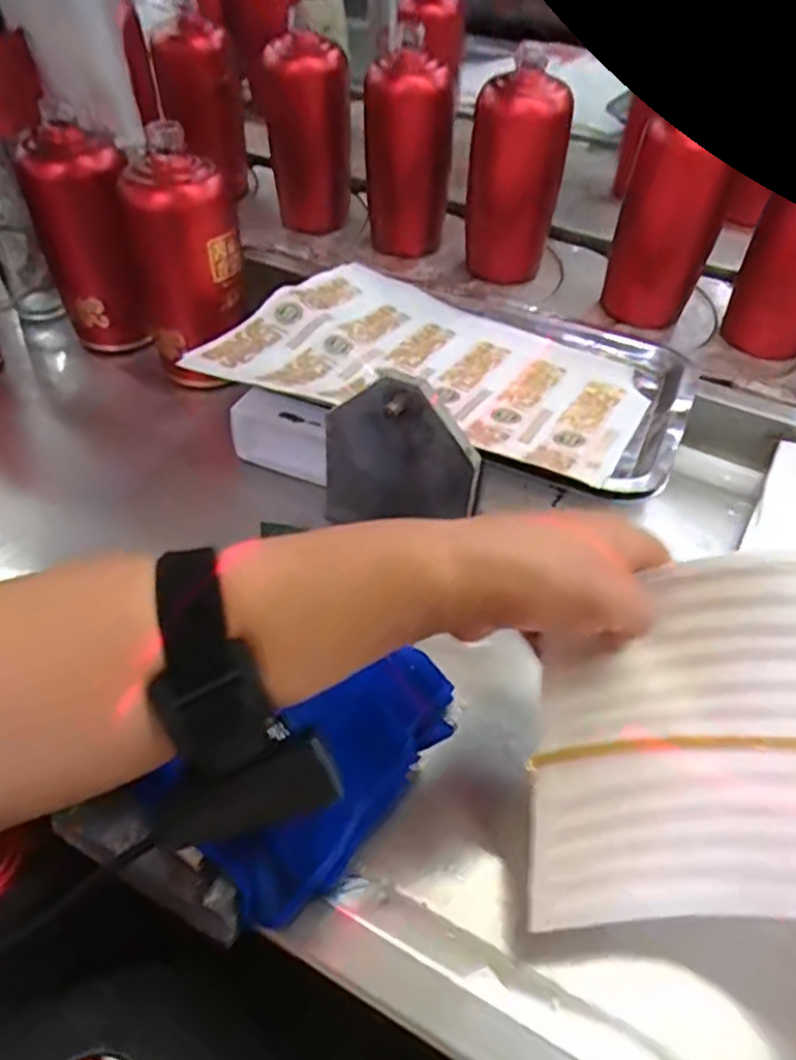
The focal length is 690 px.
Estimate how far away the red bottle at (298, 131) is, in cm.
70.2
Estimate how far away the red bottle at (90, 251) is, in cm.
56.8
